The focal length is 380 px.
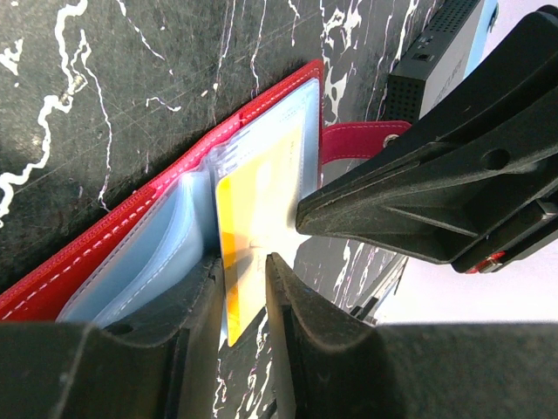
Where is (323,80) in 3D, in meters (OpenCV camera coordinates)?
(0.021, -0.062, 0.183)

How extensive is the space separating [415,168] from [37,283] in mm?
138

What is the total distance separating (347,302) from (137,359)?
400 millimetres

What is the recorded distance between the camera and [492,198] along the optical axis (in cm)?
16.9

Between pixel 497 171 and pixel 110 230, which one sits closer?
pixel 110 230

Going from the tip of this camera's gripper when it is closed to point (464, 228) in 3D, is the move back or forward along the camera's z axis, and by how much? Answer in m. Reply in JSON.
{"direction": "forward", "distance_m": 0.028}

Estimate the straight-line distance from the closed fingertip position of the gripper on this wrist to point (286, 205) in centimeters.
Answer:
3.2

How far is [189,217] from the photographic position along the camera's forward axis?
11.6cm

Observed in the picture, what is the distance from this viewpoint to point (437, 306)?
73.7 centimetres

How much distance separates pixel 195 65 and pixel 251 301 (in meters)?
0.103

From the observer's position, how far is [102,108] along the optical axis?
87 millimetres

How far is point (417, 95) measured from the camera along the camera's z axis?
271mm

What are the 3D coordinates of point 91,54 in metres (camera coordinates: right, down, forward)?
(-0.041, -0.034, 0.080)

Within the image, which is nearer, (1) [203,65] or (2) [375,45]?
(1) [203,65]

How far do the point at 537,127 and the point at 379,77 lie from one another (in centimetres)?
13.2

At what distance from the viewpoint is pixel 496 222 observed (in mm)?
169

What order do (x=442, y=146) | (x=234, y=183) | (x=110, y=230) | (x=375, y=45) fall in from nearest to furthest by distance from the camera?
(x=110, y=230), (x=234, y=183), (x=442, y=146), (x=375, y=45)

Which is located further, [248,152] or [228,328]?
[228,328]

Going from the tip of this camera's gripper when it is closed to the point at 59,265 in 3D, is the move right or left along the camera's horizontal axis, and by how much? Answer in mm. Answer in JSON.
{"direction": "left", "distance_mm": 37}

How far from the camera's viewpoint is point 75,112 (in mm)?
81

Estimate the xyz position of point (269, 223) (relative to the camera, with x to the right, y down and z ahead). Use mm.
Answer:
(-4, 6, 157)

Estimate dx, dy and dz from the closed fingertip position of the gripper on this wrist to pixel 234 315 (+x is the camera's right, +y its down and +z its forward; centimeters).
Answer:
(-0.5, 2.6, 1.1)

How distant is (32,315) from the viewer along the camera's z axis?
82mm

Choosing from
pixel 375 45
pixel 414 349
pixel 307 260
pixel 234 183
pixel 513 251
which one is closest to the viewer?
pixel 414 349

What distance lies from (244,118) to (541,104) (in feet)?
0.343

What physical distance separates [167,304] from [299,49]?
4.56 inches

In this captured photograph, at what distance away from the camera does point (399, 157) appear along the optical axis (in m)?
0.161
